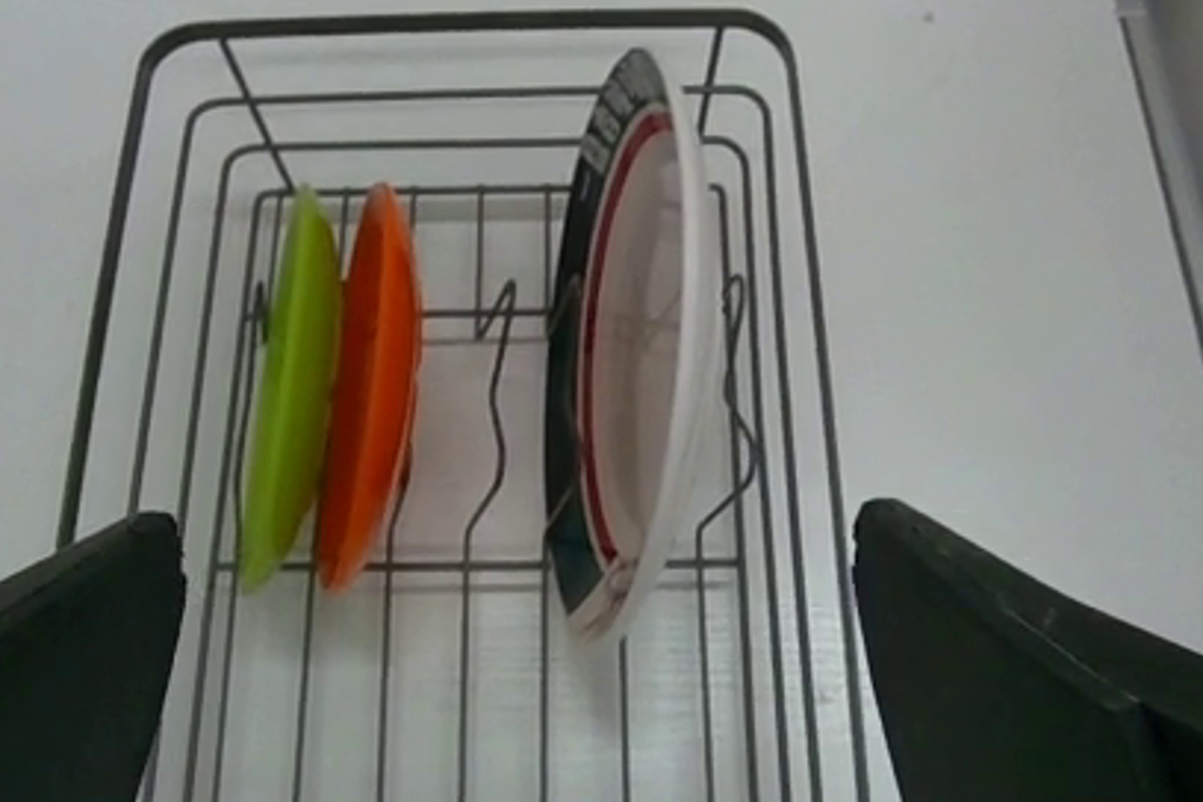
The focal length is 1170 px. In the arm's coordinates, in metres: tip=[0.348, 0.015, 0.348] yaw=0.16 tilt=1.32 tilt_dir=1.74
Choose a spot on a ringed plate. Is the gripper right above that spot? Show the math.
Ringed plate: at (629, 372)
Going straight down, the gripper lands at: (584, 799)
Gap right in the picture ≈ 0.021 m
Gap up in the picture ≈ 0.144 m
Picture right, in the arm's axes = (cos(yaw), sin(yaw)) = (cos(0.16), sin(0.16)) = (0.987, 0.159)
Picture up, in the arm's axes = (-sin(yaw), cos(yaw)) = (-0.159, 0.987)
Move = gap right × picture right + gap up × picture up = 0.021 × (0.987, 0.159) + 0.144 × (-0.159, 0.987) = (-0.002, 0.145) m
New position = tip + move = (0.348, 0.015) + (-0.002, 0.145) = (0.346, 0.160) m
Length of the move = √((-0.002)² + 0.145²) = 0.145 m
Lined up (within 0.02 m)? 0.145 ≥ 0.02, so no
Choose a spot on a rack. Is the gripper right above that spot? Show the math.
Rack: at (464, 25)
Going straight down, the gripper lands at: (584, 799)
Gap right in the picture ≈ -0.037 m
Gap up in the picture ≈ 0.266 m
Picture right, in the arm's axes = (cos(yaw), sin(yaw)) = (cos(0.16), sin(0.16)) = (0.987, 0.159)
Picture up, in the arm's axes = (-sin(yaw), cos(yaw)) = (-0.159, 0.987)
Move = gap right × picture right + gap up × picture up = -0.037 × (0.987, 0.159) + 0.266 × (-0.159, 0.987) = (-0.079, 0.257) m
New position = tip + move = (0.348, 0.015) + (-0.079, 0.257) = (0.269, 0.272) m
Length of the move = √((-0.079)² + 0.257²) = 0.269 m
Lined up (within 0.02 m)? 0.269 ≥ 0.02, so no
